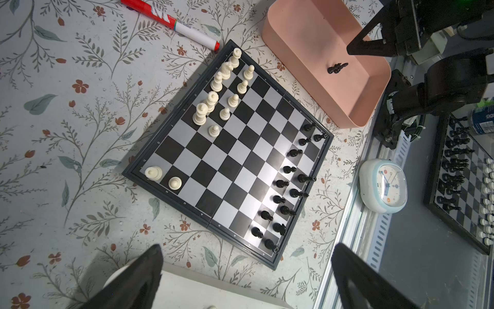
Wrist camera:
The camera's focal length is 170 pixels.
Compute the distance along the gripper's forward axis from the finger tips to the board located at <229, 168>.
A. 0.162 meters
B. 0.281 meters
A
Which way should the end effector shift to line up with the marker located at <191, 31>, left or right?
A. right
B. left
B
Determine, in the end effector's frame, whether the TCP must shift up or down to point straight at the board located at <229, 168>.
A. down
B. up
A
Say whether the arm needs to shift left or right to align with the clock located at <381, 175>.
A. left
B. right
B
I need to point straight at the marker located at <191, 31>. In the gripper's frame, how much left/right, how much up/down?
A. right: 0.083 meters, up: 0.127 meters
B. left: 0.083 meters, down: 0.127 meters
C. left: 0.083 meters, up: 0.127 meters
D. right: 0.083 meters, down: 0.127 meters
C
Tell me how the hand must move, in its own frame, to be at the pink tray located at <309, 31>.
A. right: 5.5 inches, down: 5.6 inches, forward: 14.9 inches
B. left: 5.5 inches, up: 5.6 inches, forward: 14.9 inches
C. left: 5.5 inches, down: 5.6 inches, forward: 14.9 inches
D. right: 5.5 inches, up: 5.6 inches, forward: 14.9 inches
D
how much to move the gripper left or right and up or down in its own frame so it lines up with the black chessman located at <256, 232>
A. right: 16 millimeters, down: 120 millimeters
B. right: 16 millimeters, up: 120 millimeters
A
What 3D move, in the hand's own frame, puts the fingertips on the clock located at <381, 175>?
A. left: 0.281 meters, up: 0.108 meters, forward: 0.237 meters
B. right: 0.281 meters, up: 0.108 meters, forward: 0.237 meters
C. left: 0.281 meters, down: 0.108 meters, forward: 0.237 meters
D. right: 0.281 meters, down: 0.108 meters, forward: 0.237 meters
D
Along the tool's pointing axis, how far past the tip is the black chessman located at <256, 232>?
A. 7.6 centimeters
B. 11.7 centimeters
B
